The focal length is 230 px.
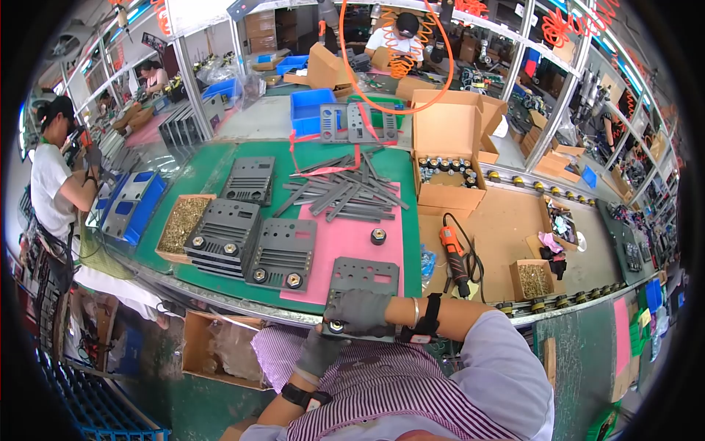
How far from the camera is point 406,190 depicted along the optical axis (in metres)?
0.68

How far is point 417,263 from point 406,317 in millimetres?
212

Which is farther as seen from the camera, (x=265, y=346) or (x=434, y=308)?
(x=265, y=346)

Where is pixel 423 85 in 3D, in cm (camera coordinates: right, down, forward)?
(37.5, -68.3, 98.4)

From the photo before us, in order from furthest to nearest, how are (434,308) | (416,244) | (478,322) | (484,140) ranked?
(484,140) > (416,244) > (434,308) > (478,322)

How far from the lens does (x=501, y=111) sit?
66.9 centimetres

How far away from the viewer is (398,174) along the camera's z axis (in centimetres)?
72.6

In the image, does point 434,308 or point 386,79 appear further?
point 386,79

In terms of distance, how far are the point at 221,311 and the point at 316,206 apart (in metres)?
0.55

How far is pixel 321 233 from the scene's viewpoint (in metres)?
0.58

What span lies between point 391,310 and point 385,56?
1.61 meters

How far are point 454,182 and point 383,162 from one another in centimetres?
25.3

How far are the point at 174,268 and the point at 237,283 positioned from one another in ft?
0.80

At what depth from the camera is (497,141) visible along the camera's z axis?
0.95 meters

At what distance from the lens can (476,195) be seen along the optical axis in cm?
62.5

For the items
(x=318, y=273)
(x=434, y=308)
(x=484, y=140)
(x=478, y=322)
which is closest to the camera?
(x=478, y=322)

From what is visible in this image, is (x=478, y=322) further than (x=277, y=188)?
No

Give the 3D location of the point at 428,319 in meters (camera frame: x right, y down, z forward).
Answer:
(0.140, 0.184, 0.360)

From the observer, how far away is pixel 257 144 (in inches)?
32.61

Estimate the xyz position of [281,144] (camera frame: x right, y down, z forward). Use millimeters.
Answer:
(-271, -288, 828)

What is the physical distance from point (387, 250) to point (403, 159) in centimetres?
38.5

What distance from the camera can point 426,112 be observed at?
634mm

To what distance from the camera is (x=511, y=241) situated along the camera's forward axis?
67.2cm
